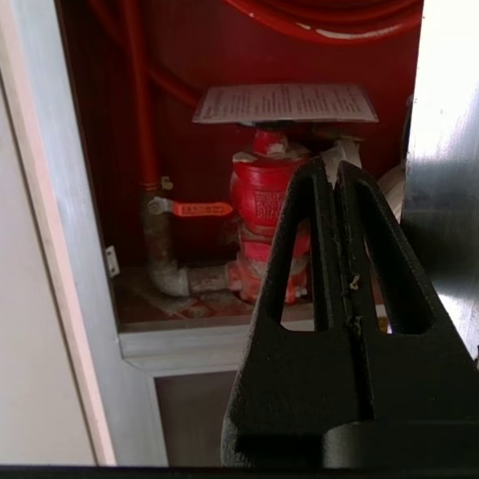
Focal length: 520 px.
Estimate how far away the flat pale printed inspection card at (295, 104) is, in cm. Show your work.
True size ≈ 19.7 cm
Endpoints: (198, 107), (370, 102)
Apparent size = sqrt((370 - 198)^2 + (107 - 102)^2) = 172 px
Depth = focal length * true size / apparent size = 520 * 19.7 / 172 = 59.6 cm
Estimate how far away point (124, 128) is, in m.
0.66
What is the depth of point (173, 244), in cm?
71.9
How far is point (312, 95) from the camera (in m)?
0.62
